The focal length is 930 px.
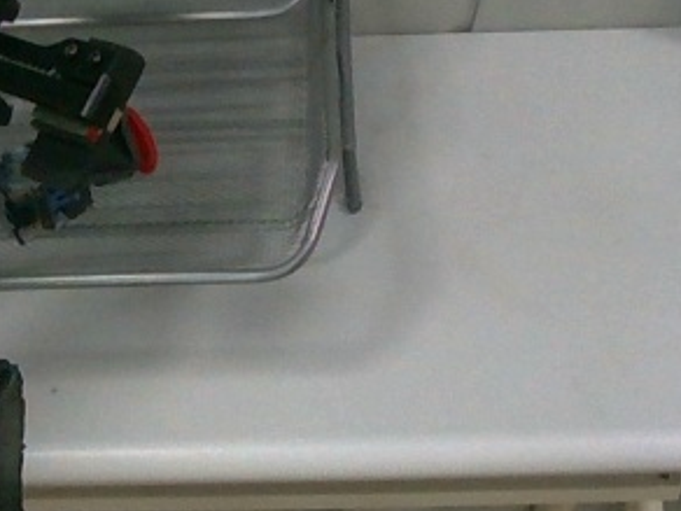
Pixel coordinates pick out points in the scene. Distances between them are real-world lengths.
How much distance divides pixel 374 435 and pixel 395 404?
0.022 metres

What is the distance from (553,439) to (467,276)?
0.396 ft

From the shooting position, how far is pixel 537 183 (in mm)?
609

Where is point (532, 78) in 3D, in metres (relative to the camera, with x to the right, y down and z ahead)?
(0.150, -0.140, 0.727)

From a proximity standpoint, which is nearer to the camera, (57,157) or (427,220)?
(57,157)

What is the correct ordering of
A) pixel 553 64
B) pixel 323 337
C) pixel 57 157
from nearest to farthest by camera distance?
pixel 57 157
pixel 323 337
pixel 553 64

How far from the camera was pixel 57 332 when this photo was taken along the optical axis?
1.616 ft

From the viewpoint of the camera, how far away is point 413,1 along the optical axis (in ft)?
2.511

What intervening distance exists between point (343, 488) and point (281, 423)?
41mm

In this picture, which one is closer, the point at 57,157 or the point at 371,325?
the point at 57,157

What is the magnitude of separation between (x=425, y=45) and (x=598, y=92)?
0.150 meters

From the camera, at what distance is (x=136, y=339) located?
489 millimetres

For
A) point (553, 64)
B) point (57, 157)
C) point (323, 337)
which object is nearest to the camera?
point (57, 157)

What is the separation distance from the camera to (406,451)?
0.436m

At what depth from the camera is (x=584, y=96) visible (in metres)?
0.707

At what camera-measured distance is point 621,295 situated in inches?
20.58

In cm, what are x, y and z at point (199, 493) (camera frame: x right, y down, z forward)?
(-6.6, 11.0, 44.3)

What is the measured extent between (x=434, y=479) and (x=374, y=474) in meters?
0.028

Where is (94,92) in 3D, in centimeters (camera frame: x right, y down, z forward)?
(-9.3, -6.2, 34.4)

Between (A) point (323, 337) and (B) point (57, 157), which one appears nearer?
(B) point (57, 157)

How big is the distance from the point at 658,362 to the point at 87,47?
0.317 m

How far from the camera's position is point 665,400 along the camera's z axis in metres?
0.460

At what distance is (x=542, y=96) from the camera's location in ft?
2.318
